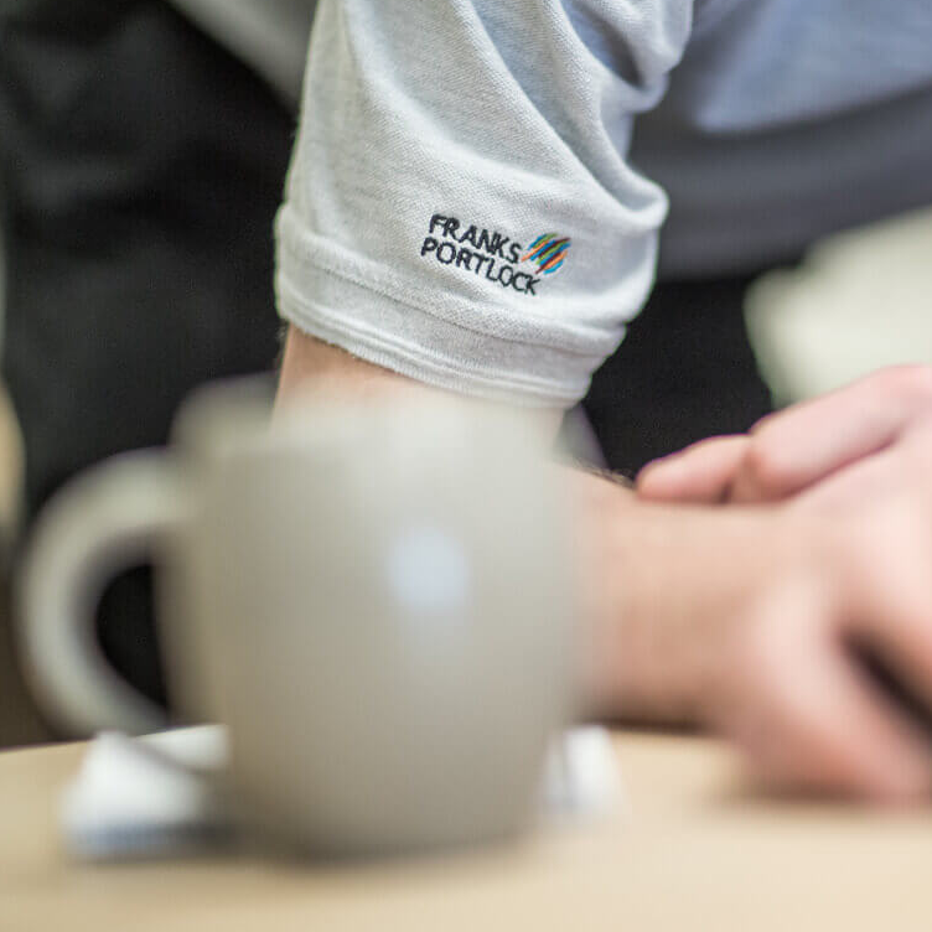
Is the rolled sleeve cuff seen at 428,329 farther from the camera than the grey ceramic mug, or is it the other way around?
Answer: rolled sleeve cuff
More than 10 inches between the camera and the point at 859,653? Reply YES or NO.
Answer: YES
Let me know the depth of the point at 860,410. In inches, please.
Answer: 26.8
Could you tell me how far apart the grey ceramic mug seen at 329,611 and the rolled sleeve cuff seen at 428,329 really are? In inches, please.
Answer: 15.7
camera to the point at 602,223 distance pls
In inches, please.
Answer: 35.0
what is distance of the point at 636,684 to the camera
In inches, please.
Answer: 27.0
